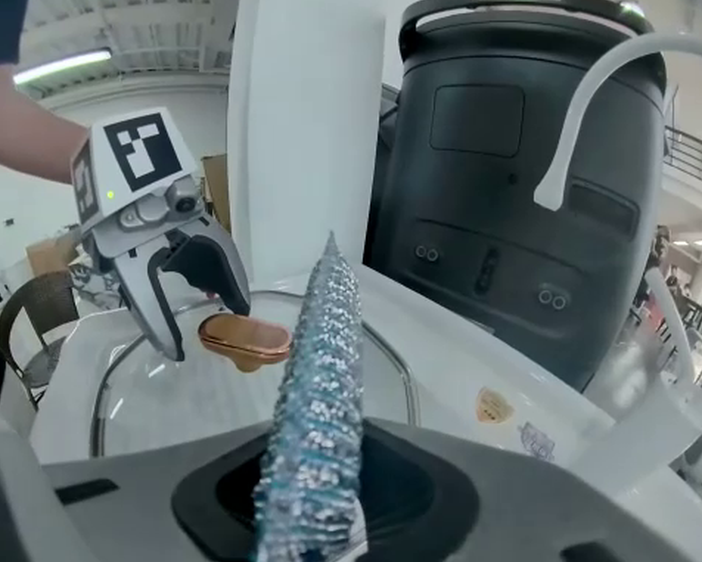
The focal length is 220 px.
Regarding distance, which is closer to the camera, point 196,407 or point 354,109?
point 196,407

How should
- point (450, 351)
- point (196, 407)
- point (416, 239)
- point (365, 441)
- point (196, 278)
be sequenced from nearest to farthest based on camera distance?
point (365, 441), point (196, 407), point (196, 278), point (450, 351), point (416, 239)

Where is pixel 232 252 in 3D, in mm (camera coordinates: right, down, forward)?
(-123, -32, 213)

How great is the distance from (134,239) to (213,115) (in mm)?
4080

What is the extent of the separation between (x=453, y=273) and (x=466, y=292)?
4.3 cm

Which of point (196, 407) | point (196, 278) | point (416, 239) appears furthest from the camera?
point (416, 239)

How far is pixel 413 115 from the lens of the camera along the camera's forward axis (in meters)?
0.40

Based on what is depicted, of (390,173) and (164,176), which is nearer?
(164,176)

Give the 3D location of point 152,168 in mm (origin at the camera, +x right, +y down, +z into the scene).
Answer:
(-141, -87, 118)

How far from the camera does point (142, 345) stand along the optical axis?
180mm

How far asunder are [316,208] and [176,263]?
0.25 meters

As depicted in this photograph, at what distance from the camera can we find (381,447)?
0.208 feet

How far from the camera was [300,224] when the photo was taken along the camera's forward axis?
0.38 metres

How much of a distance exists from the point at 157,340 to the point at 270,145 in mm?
305

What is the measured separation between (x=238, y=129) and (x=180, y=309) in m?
0.30

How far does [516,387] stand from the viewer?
0.20 meters

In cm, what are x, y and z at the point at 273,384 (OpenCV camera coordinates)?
(-8.8, 11.8, 22.6)

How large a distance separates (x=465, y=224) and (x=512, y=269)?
11.0 cm

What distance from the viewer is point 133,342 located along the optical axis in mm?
174

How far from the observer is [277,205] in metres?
0.34

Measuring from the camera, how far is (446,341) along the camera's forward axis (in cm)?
26.8

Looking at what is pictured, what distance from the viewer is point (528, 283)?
0.32 metres

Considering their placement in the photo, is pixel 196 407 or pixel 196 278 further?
pixel 196 278
